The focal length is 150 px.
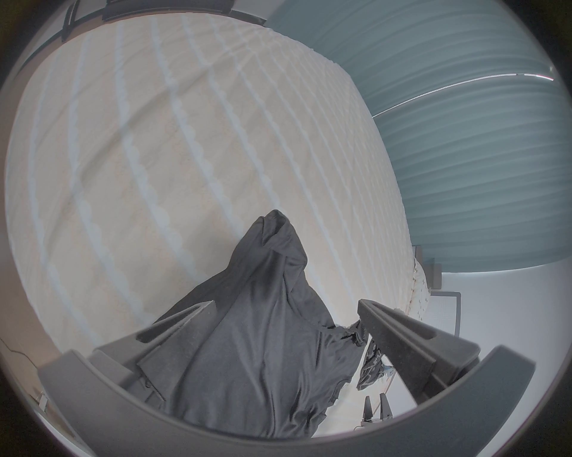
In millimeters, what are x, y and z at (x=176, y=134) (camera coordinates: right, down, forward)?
(-140, -119, 153)

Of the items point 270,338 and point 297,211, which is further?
point 297,211

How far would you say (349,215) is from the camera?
38.3 centimetres

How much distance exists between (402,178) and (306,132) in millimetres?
1292

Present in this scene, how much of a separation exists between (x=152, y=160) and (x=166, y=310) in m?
0.17

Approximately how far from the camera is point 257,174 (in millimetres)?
225

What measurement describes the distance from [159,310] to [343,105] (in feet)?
2.61

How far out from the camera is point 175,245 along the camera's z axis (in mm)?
150

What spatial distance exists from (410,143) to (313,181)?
129.1 centimetres

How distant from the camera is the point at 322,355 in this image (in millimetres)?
274

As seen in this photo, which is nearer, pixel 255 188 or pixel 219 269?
pixel 219 269

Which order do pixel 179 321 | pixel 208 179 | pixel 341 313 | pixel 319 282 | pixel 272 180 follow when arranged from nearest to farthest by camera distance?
pixel 179 321
pixel 208 179
pixel 272 180
pixel 319 282
pixel 341 313

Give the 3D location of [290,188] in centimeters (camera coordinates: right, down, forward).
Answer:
(0.9, -7.0, 26.5)

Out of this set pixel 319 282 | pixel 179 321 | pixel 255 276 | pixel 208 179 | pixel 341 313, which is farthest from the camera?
pixel 341 313

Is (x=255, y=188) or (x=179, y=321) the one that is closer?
(x=179, y=321)

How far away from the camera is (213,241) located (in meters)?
0.18

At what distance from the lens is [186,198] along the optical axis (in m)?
0.16

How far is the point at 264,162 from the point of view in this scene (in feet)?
0.77

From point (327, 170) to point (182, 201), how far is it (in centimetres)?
30.5

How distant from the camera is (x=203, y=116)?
6.86 inches

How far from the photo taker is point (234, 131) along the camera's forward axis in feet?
0.67

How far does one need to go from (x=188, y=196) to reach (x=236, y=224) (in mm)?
69

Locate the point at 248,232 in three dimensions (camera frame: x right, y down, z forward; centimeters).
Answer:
(-4.9, 0.6, 20.3)
